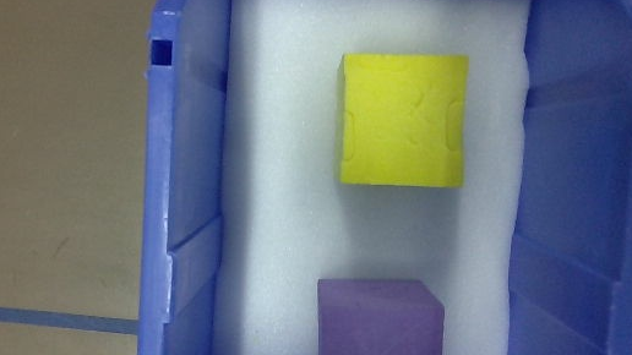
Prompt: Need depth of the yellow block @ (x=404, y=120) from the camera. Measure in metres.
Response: ~0.269 metres

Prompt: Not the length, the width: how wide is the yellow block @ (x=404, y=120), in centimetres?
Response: ~5.8 centimetres

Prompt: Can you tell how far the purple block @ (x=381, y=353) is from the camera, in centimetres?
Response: ~27.2 centimetres

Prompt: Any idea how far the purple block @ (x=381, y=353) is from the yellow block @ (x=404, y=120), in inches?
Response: ~4.4 inches

